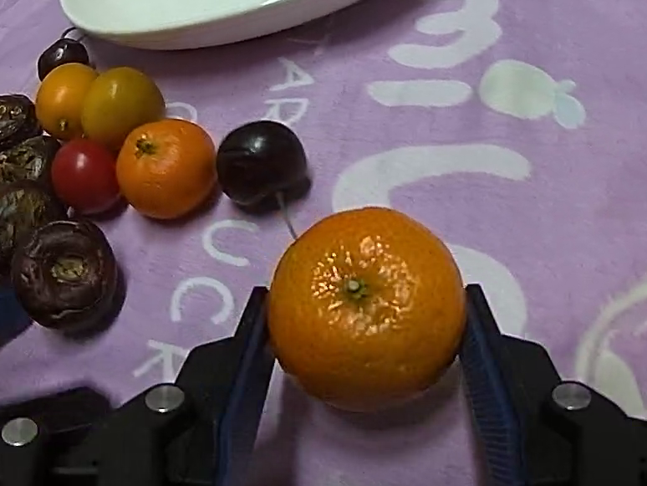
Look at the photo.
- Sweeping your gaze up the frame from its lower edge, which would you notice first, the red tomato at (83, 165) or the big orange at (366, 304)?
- the big orange
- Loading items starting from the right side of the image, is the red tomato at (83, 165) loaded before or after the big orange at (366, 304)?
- after
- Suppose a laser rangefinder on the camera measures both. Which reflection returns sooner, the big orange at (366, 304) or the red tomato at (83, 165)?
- the big orange
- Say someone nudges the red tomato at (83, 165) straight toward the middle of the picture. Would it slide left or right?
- right
